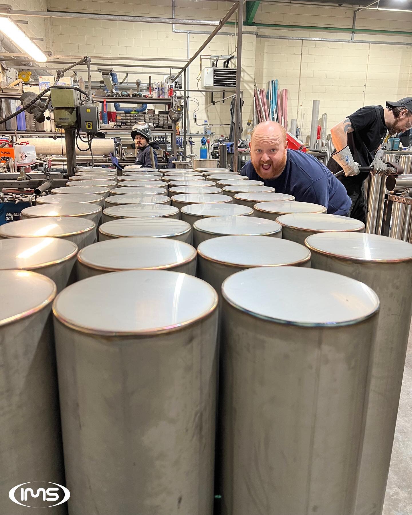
Is the surface at (267, 418) in front of the work glove @ (346, 162), as seen from the camera?
yes
Work out how far the surface at (357, 120) is from the camera's viewpoint. No need to be exact.
3.7 meters
Depth comparison between the surface at (351, 351) and the surface at (375, 394): which is farther?
the surface at (375, 394)
I need the actual distance from the surface at (375, 394) to the work glove @ (346, 162), not the on-screen one. No need to be exact.
2.4 meters
How long would a straight line from the surface at (357, 120) to the surface at (351, 351) be? No need to be exact.
2.8 meters
